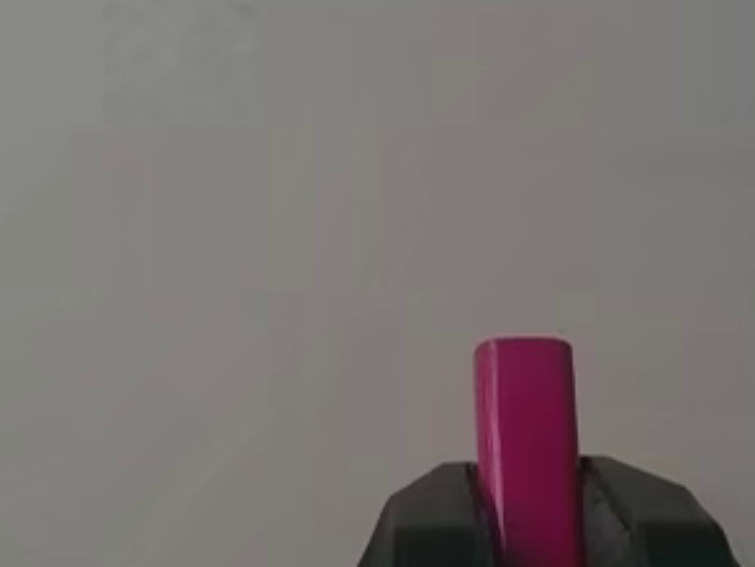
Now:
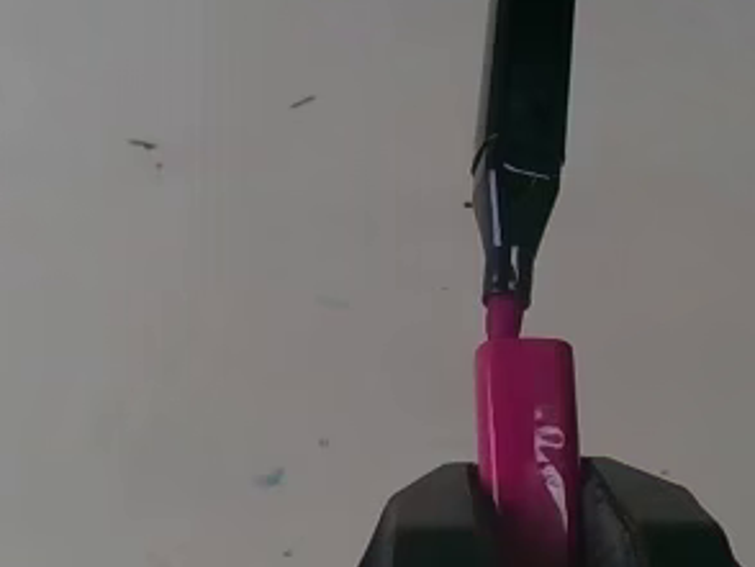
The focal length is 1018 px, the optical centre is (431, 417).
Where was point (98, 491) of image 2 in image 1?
[501, 74]
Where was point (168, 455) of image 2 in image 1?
[571, 77]
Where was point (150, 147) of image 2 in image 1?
out of view
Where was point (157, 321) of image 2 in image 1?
out of view
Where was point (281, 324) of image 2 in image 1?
[692, 32]
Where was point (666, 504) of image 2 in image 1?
on the gripper
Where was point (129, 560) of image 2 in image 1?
[521, 134]
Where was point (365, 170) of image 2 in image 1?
out of view
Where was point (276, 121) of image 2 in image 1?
out of view
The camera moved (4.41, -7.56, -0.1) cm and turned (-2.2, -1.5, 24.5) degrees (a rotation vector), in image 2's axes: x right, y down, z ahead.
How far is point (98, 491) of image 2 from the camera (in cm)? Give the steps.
In image 1: (501, 74)
Lens distortion: small
Without the rotation = (501, 74) rotated by (2.2, 1.5, -24.5) degrees = (369, 27)
Shift in y = 27 - 491 = -464 px
Pixels from centre = 27 - 417 = -390 px
Depth = (focal length * move down - pixels from centre * move ahead) / shift = (1018 * (-7.56) - (-390) * (-0.1)) / (-464) = (-7696.08 - 39) / (-464) = -7735.08 / (-464) = 16.7 cm
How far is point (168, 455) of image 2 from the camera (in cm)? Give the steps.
In image 1: (571, 77)
Lens distortion: small
Without the rotation = (571, 77) rotated by (2.2, 1.5, -24.5) degrees = (435, 0)
Shift in y = 0 - 455 = -455 px
Pixels from centre = 0 - 417 = -417 px
Depth = (focal length * move down - pixels from centre * move ahead) / shift = (1018 * (-7.56) - (-417) * (-0.1)) / (-455) = (-7696.08 - 41.7) / (-455) = -7737.78 / (-455) = 17.0 cm
